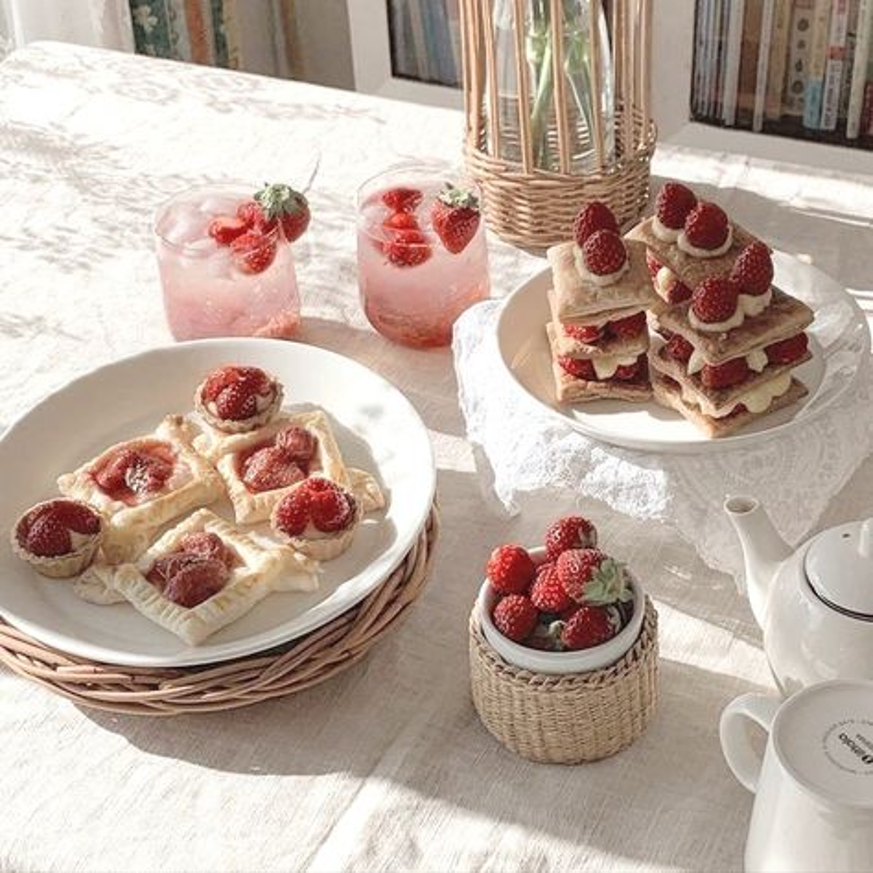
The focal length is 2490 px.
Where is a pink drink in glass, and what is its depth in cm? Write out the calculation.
Location: (415, 267)
Opposite edges: (387, 172), (437, 345)
Span in pixels = √((437 − 387)² + (345 − 172)²) = 180 px
True span ≈ 11.7 cm
Depth = focal length × true span ÷ span in pixels = 2490 × 11.7 ÷ 180 = 161.8 cm
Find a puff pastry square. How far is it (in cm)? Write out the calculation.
Location: (234, 593)
Opposite edges: (93, 601), (315, 564)
Span in pixels = √((315 − 93)² + (601 − 564)²) = 225 px
True span ≈ 12.6 cm
Depth = focal length × true span ÷ span in pixels = 2490 × 12.6 ÷ 225 = 139.4 cm
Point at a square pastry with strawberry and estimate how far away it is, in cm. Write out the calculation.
Location: (599, 312)
Opposite edges: (595, 201), (601, 396)
Span in pixels = √((601 − 595)² + (396 − 201)²) = 195 px
True span ≈ 11.6 cm
Depth = focal length × true span ÷ span in pixels = 2490 × 11.6 ÷ 195 = 148.1 cm
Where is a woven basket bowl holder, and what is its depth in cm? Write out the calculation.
Location: (566, 700)
Opposite edges: (474, 704), (656, 697)
Span in pixels = √((656 − 474)² + (704 − 697)²) = 182 px
True span ≈ 9.6 cm
Depth = focal length × true span ÷ span in pixels = 2490 × 9.6 ÷ 182 = 131.3 cm
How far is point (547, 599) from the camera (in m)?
1.29
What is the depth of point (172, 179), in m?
1.85
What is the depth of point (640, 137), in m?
1.71
